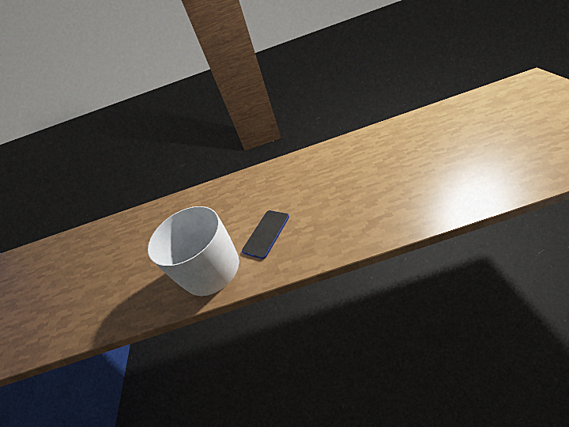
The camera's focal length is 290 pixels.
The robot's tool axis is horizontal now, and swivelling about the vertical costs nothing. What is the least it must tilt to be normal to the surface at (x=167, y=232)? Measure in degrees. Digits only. 1
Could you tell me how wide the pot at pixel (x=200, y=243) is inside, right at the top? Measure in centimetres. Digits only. 16.3
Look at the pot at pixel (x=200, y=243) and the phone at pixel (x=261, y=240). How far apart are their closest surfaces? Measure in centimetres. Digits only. 1.2
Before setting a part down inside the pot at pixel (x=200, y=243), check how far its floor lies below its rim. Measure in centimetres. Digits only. 13.6
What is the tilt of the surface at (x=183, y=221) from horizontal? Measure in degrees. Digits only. 89
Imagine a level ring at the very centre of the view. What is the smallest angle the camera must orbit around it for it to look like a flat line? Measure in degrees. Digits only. 44
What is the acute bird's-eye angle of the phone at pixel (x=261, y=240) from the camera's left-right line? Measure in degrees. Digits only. 64
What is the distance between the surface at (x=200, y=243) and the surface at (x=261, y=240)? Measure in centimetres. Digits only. 17.0
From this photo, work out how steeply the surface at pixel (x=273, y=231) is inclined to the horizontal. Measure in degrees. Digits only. 1
